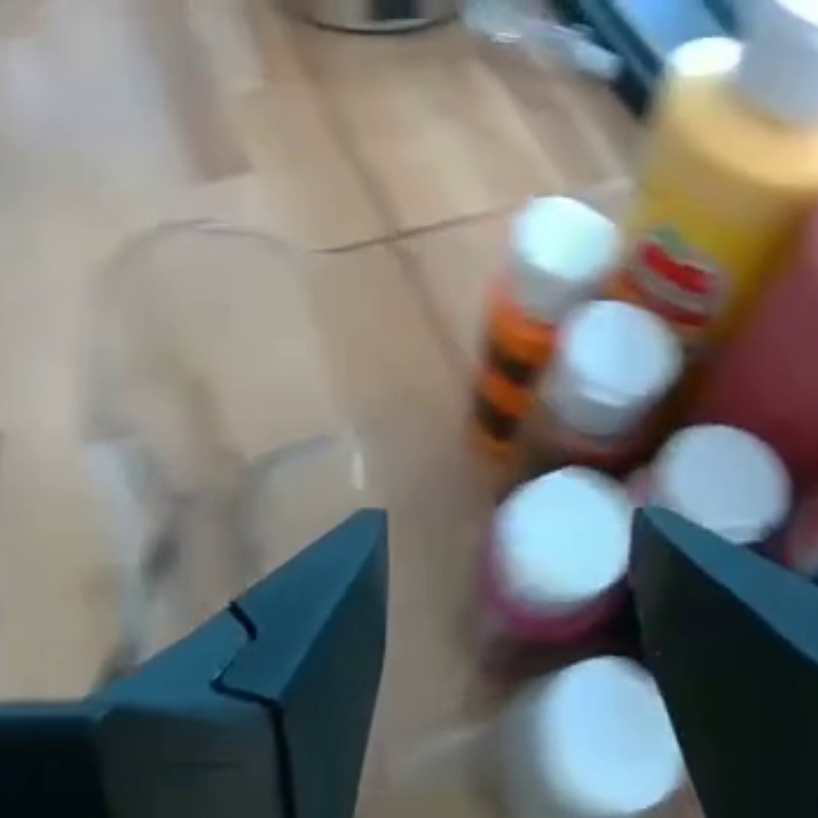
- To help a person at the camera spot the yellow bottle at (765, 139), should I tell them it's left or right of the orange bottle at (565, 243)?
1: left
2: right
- 2: right
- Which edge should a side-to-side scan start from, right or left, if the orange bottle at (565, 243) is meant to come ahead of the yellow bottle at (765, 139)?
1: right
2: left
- 2: left
